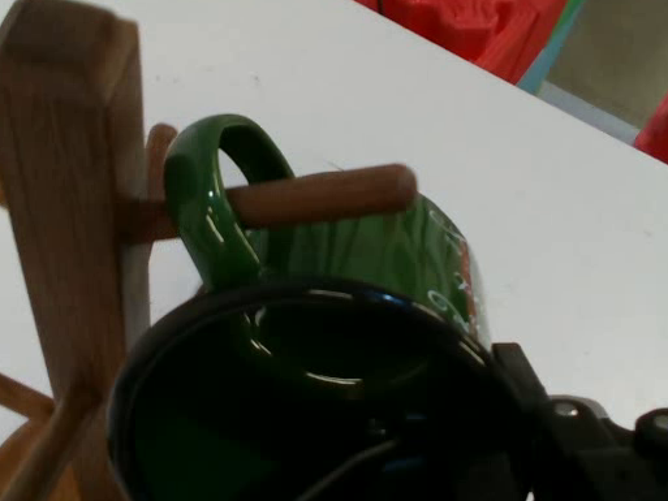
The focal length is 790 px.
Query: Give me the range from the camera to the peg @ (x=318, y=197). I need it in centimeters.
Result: 15.7 centimeters
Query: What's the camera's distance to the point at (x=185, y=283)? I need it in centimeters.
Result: 48.8 centimeters
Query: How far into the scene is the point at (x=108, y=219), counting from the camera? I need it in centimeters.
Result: 16.1 centimeters
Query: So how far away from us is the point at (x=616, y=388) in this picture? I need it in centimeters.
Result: 48.9 centimeters
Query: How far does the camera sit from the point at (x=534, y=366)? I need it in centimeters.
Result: 48.8 centimeters
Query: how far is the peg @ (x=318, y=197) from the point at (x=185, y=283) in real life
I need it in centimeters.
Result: 34.4 centimeters
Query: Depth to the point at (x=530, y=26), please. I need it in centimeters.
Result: 85.6 centimeters
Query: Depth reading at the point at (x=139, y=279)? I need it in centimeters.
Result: 19.7 centimeters
